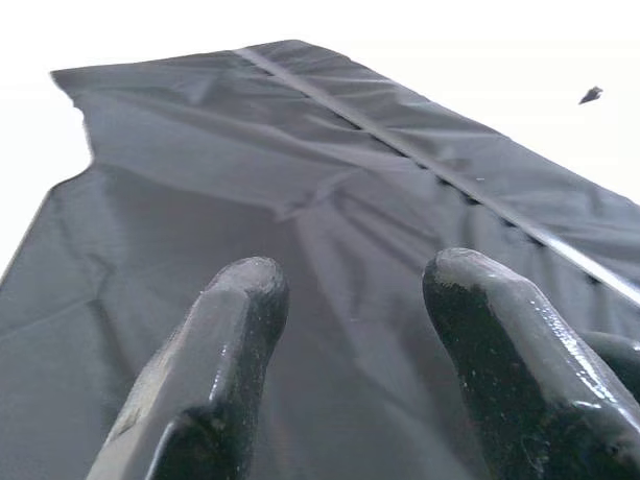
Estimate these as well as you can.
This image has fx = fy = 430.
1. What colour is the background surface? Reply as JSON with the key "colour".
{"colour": "white"}
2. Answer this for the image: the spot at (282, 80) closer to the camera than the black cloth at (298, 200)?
No.
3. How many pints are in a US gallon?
Eight pints.
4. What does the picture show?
Two dark, shiny gripper fingers reach over a wrinkled dark sheet with a pale strip running across it, on a bright white surface.
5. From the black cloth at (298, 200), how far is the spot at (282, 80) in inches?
6.0 inches.
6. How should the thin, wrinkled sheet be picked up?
Pinch a fold or edge, then lift gently.
